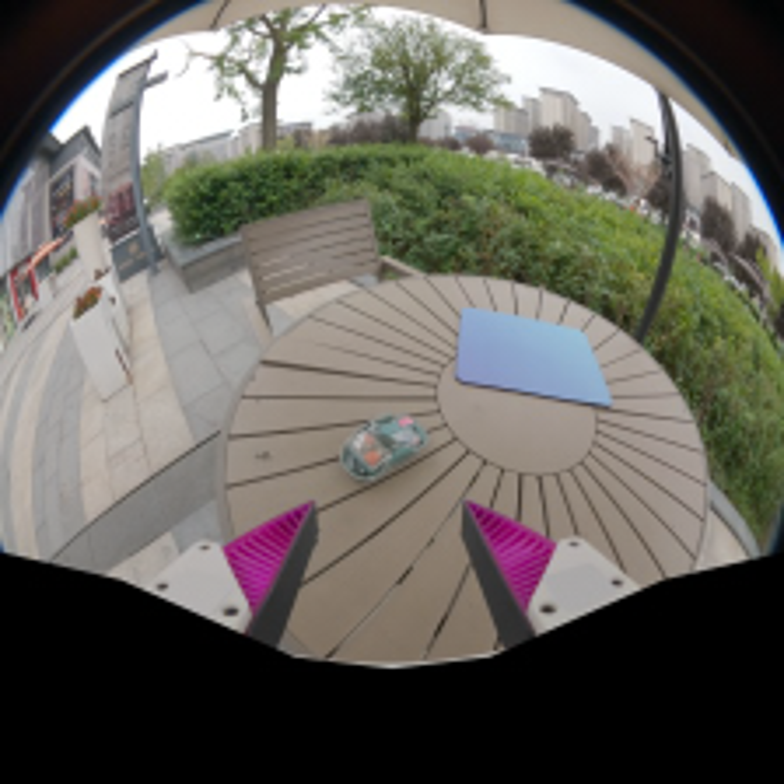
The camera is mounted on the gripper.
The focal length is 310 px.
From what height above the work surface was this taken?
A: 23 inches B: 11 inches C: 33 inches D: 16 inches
B: 11 inches
